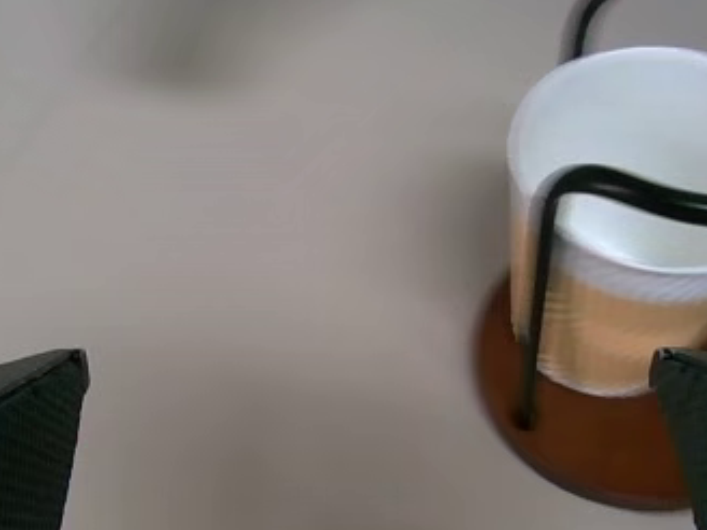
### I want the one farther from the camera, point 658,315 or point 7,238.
point 7,238

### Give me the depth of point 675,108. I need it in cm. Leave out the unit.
25.0

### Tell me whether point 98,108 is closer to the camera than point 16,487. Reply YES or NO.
NO

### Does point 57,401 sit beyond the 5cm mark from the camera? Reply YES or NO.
YES

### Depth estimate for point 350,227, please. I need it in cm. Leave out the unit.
35.4

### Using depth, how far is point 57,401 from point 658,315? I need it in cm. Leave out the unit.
19.2

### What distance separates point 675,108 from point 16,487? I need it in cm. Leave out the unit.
22.2

